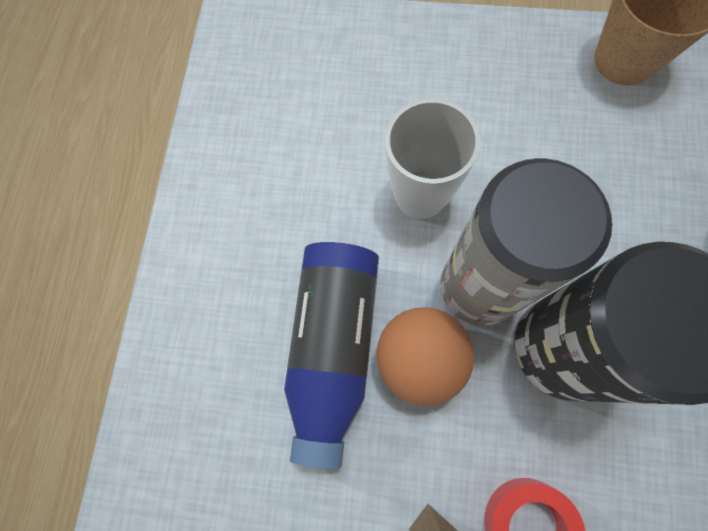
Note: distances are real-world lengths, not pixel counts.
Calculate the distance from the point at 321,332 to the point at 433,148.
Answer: 14.2 cm
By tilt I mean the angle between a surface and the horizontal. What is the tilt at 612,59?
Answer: 79°
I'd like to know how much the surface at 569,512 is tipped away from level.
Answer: 0°
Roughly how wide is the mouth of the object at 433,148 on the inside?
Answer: 4.7 cm
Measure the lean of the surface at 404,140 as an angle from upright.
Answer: 5°
